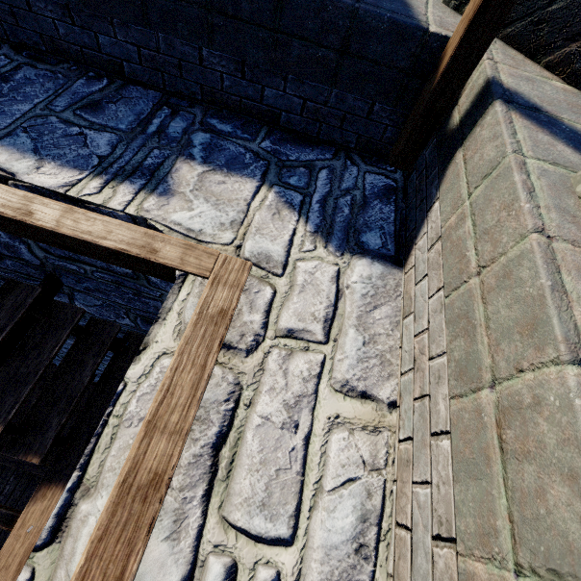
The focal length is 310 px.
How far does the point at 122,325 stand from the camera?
13.6 feet

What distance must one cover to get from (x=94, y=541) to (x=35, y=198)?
200 cm

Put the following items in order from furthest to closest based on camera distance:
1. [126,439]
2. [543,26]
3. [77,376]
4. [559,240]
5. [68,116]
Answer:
[77,376], [68,116], [543,26], [126,439], [559,240]

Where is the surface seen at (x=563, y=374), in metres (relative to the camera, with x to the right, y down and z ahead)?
(0.78, 0.24, 0.90)

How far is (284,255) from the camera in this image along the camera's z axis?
2.20 metres

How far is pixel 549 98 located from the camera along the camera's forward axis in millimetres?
1874

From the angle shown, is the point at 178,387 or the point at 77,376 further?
the point at 77,376

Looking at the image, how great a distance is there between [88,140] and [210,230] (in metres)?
1.29

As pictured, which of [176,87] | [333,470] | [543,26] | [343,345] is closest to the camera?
[333,470]

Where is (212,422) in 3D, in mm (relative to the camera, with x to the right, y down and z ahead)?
(-402, 676, 1562)

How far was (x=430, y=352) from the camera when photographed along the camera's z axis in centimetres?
162

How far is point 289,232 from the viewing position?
7.59 feet

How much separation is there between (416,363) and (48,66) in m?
3.96

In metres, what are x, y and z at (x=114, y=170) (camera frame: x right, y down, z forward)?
(-1.33, -0.90, 2.29)

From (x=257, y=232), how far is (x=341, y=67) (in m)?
1.46

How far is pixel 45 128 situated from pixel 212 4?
1589 millimetres

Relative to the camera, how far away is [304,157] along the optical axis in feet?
9.21

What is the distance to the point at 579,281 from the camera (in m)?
1.09

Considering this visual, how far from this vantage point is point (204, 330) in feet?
5.79

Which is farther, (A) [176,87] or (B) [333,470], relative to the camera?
(A) [176,87]

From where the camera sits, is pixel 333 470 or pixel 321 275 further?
pixel 321 275

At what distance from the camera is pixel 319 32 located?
2253 mm

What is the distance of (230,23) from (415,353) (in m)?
2.71
